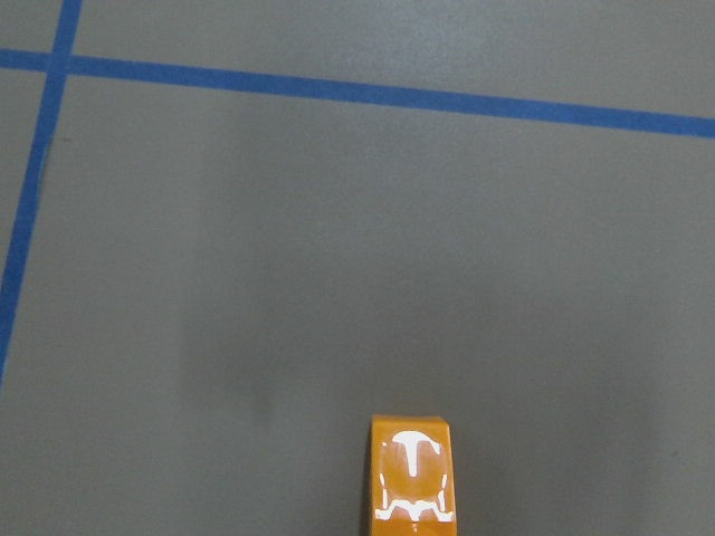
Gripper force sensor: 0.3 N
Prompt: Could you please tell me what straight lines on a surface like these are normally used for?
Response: Marking out areas

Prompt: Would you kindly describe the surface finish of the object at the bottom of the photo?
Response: It looks smooth and glossy, with bright white reflections.

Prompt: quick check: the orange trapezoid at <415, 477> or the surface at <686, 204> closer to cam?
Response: the orange trapezoid at <415, 477>

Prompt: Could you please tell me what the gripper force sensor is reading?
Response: The gripper force sensor is reading 0.3 N.

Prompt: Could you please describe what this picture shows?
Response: A shiny orange block-like object is at the bottom of a plain grey surface, with two blue lines crossing near the top left.

